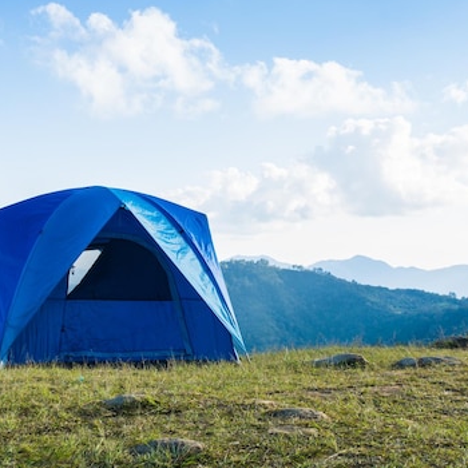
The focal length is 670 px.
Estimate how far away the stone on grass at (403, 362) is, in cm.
965.6
